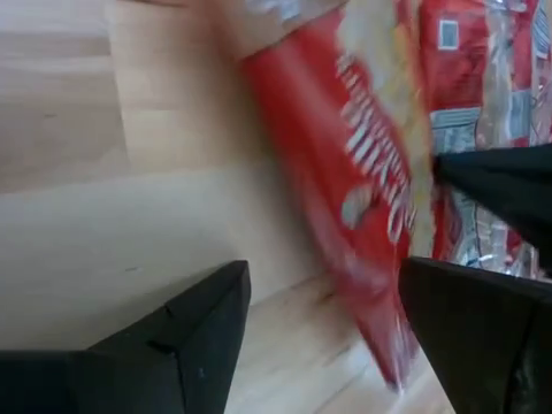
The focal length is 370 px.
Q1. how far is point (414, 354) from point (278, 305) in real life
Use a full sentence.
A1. The Euclidean distance from point (278, 305) to point (414, 354) measures 3.4 inches.

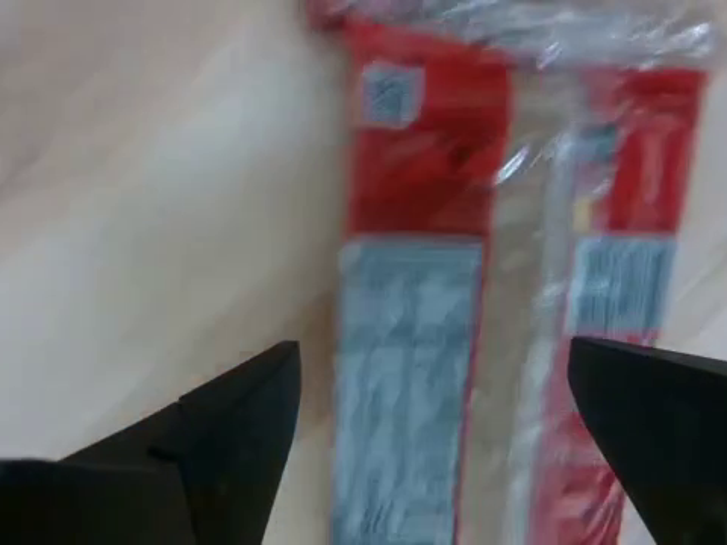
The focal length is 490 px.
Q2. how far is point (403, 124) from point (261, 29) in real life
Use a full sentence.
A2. The Euclidean distance from point (261, 29) to point (403, 124) measures 1.7 inches.

